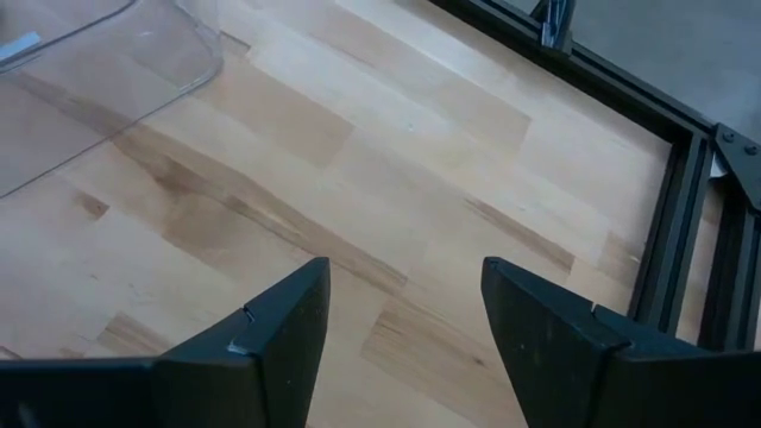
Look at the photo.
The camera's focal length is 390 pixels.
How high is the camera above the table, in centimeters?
24.1 cm

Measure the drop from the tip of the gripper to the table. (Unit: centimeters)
13.5 cm

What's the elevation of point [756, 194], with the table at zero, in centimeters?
2.4 cm

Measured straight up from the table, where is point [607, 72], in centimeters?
1.9 cm

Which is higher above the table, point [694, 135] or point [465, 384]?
point [694, 135]

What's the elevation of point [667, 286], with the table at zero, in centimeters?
1.8 cm

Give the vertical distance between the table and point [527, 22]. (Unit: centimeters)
1.9 cm

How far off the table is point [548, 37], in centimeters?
2.4 cm

